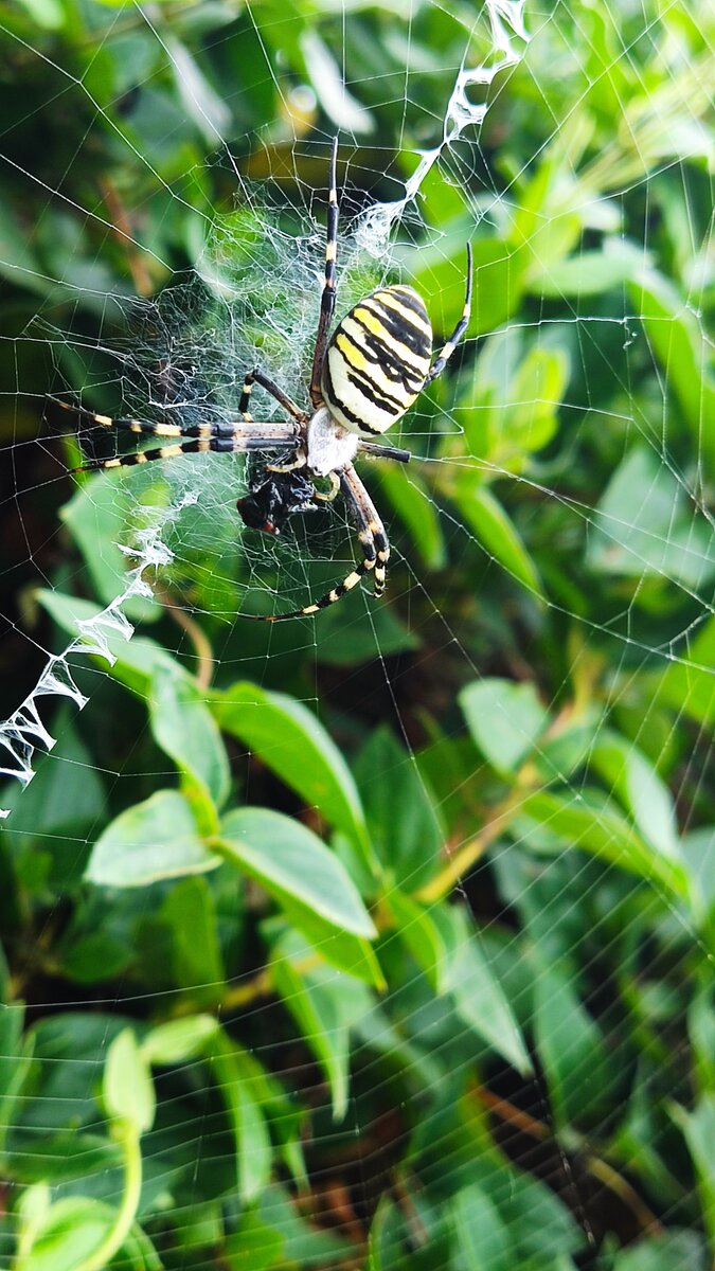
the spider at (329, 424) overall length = 3.4 centimeters
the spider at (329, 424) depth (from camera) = 9.6 centimeters
